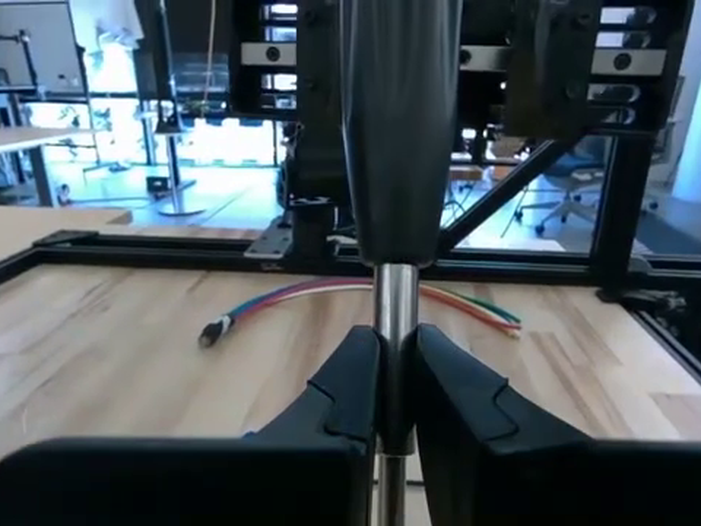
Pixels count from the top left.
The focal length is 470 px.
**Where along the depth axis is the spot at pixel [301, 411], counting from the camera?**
roughly 6.6cm

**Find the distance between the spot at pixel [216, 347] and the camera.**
roughly 43.5cm

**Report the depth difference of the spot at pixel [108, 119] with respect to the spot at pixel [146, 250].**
roughly 330.3cm

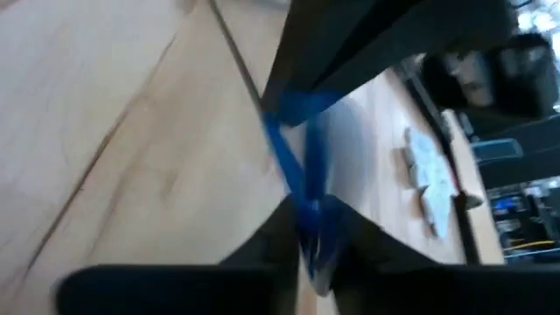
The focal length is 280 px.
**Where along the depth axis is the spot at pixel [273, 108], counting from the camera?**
roughly 9.1cm

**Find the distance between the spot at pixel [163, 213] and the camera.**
roughly 10.8cm

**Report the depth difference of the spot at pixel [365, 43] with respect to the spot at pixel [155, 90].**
roughly -3.6cm

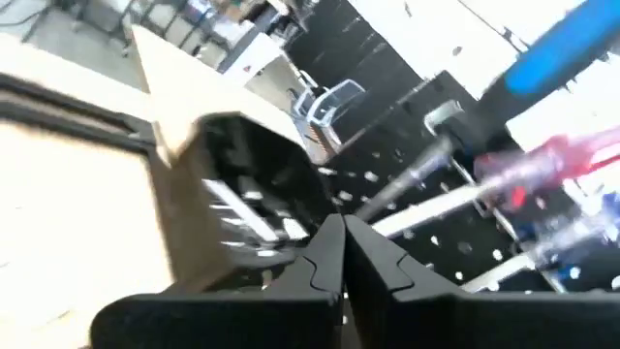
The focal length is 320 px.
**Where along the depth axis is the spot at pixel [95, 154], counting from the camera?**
roughly 47.5cm

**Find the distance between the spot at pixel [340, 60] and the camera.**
roughly 342.1cm

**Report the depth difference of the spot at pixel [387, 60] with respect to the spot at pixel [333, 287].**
roughly 317.6cm

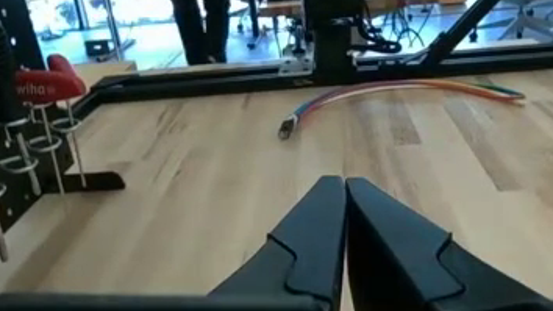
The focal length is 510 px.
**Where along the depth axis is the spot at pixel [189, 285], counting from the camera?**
roughly 33.7cm

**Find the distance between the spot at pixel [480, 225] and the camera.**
roughly 35.1cm

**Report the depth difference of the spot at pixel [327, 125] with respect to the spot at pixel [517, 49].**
roughly -11.8cm

